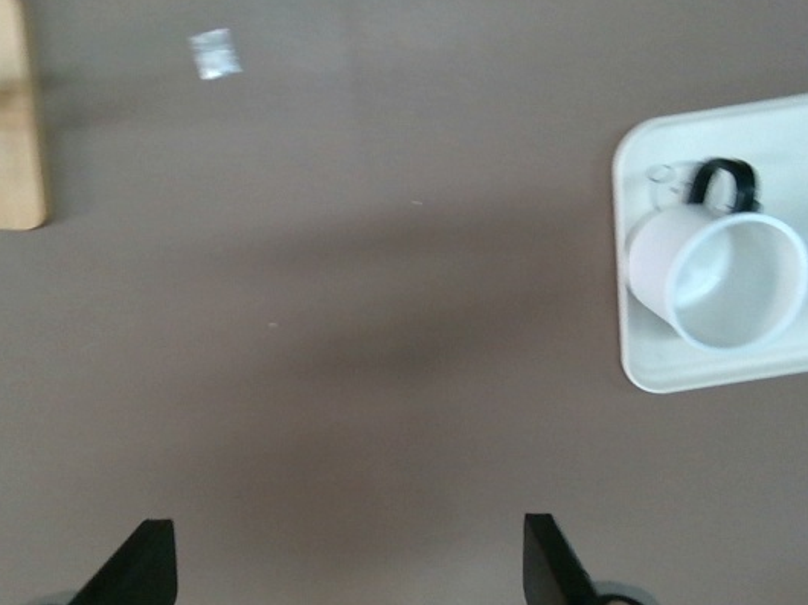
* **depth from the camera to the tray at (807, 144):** 17 inches
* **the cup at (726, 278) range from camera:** 18 inches
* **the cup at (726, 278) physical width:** 4 inches
